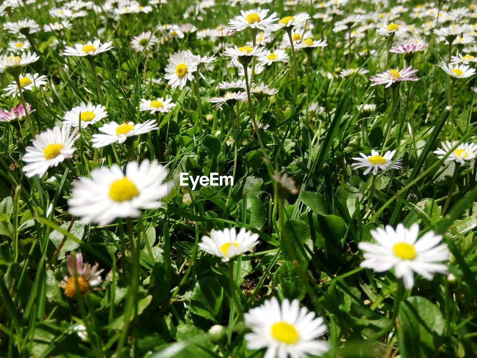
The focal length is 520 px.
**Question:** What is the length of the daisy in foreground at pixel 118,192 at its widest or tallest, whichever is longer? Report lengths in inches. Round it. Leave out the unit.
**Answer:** 1

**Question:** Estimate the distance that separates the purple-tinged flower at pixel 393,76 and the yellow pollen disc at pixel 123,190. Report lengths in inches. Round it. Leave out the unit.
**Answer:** 5

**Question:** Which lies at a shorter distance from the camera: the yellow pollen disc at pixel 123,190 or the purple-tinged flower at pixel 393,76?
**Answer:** yellow pollen disc

